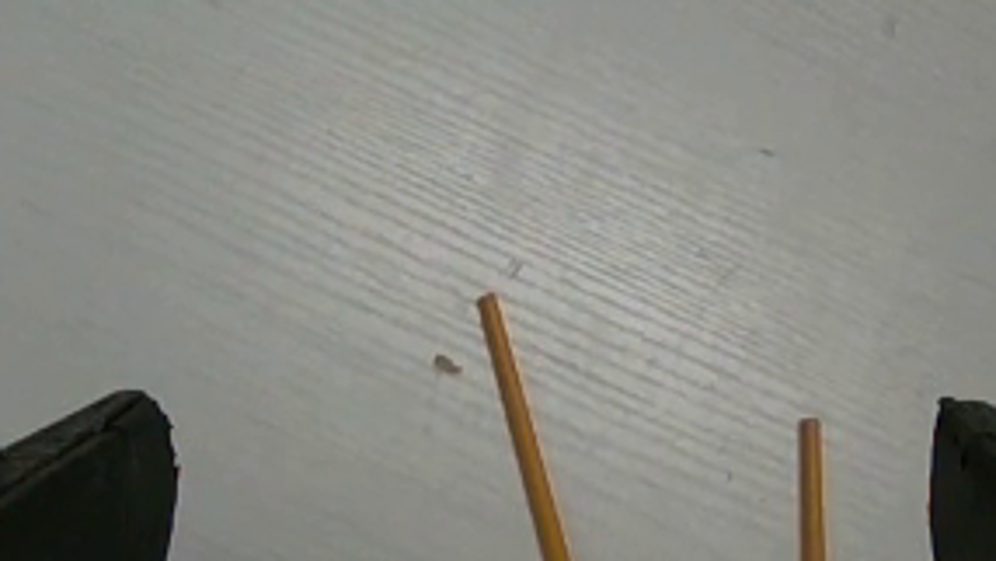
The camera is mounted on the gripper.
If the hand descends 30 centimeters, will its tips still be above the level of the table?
No
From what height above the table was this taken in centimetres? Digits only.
33.9
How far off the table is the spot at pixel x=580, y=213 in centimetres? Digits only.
0.0
